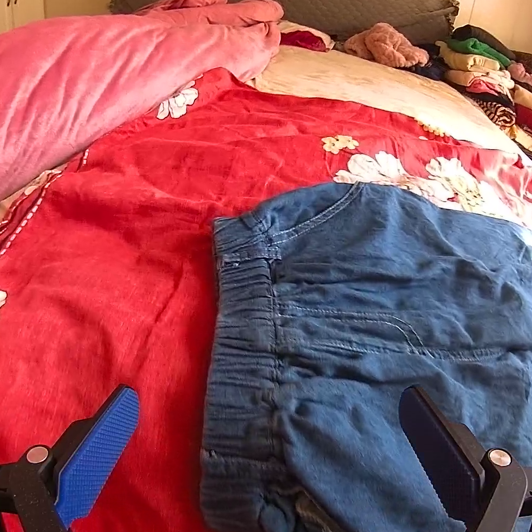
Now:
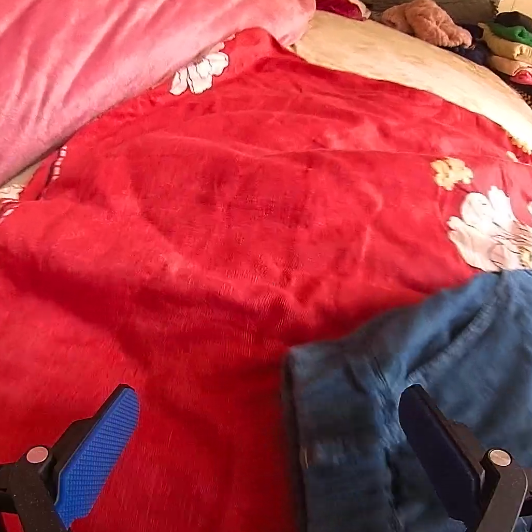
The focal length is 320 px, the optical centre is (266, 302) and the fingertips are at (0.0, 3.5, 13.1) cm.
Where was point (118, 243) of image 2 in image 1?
[127, 187]
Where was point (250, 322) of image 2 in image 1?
[197, 218]
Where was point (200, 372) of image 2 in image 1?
[168, 242]
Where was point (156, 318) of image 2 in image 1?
[146, 220]
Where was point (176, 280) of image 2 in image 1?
[159, 199]
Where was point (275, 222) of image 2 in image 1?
[214, 175]
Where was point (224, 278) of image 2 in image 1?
[184, 199]
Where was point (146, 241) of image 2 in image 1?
[143, 186]
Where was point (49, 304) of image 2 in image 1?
[82, 223]
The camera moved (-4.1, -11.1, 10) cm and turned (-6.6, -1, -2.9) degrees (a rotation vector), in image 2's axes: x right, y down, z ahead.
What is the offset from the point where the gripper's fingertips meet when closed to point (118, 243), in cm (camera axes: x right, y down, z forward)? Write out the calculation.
Same point in image 1: (127, 187)
Lens distortion: too large to triangulate
Depth by eye ≈ 15.0 cm
Right of the camera ≈ -7.6 cm
Down from the camera ≈ -3.0 cm
From the fingertips = (right, down, depth) − fingertips = (-7.6, -3.0, 15.0) − (0.0, 3.5, 13.1) = (-7.6, -6.5, 1.9) cm
Would closing now pinch that exact spot? no
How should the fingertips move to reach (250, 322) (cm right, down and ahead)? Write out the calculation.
Same point in image 1: (197, 218)
Lens distortion: small
Without the rotation = (197, 218) rotated by (6.6, 1, 2.9) degrees = (206, 174)
Disparity in y = 174 − 322 = -148 px
Pixels from centre = 174 − 302 = -128 px
Depth = (focal length × move down − pixels from centre × move ahead) / disparity = (320 × (-11.1) − (-128) × 10) / (-148) = (-3552 − (-1280)) / (-148) = -2272 / (-148) = 15.4 cm
Right of the camera = (x − centre x) × depth / focal length = (250 − 266) × 15.4 / 320 = -0.8 cm
Down from the camera = (y − centre y) × depth / focal length = (322 − 302) × 15.4 / 320 = 1.0 cm
From the fingertips = (right, down, depth) − fingertips = (-0.8, 1.0, 15.4) − (0.0, 3.5, 13.1) = (-0.8, -2.5, 2.3) cm
Would closing now pinch that exact spot? no
